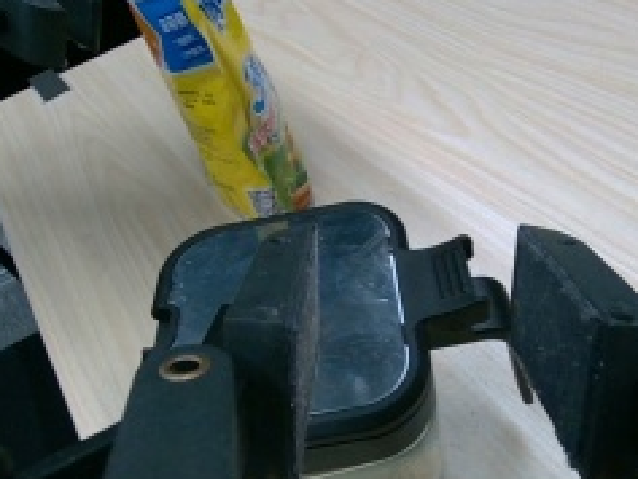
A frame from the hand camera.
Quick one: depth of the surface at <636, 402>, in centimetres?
The surface at <636, 402> sits about 7.0 centimetres away.
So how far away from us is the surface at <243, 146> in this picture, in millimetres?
234 millimetres, roughly.
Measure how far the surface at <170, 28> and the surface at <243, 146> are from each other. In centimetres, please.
Looks like 5.1 centimetres.
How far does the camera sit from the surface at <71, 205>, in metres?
Approximately 0.358 metres.
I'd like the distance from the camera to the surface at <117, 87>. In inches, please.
Close to 17.5 inches.
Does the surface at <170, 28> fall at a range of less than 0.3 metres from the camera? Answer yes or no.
Yes.
